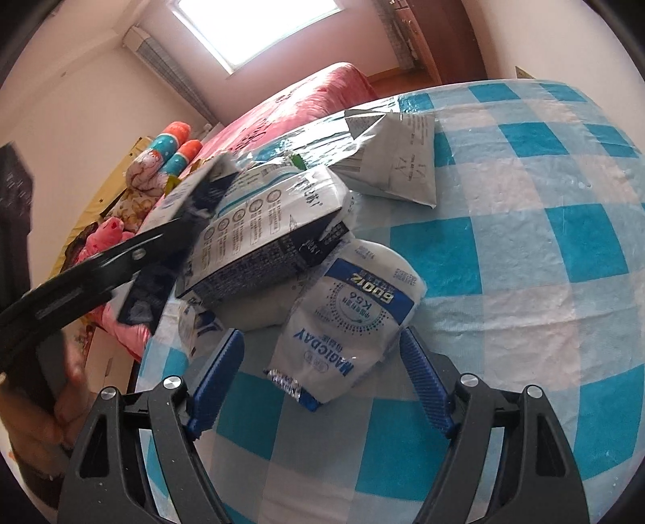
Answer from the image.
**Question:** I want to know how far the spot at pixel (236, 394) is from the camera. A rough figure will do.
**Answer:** Close to 16 cm.

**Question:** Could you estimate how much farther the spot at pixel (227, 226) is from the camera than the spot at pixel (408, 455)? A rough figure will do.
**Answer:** Something like 7 cm.

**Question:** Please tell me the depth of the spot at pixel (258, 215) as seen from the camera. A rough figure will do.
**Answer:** Estimated at 15 cm.

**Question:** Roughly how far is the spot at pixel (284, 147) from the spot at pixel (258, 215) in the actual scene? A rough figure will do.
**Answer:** About 24 cm, straight-line.

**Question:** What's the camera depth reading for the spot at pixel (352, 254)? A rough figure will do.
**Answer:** I'd say 13 cm.

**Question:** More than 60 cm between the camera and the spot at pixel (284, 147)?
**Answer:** No

